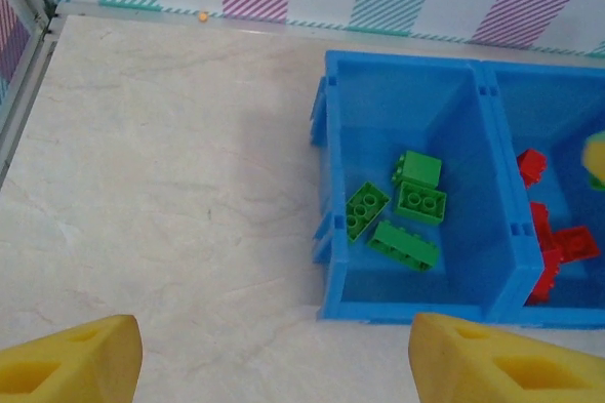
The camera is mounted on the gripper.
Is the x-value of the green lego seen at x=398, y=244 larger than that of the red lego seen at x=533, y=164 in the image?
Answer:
no
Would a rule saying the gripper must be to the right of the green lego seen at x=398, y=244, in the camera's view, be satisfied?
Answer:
no
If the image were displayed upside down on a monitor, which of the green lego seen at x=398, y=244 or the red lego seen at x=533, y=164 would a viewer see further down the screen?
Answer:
the red lego
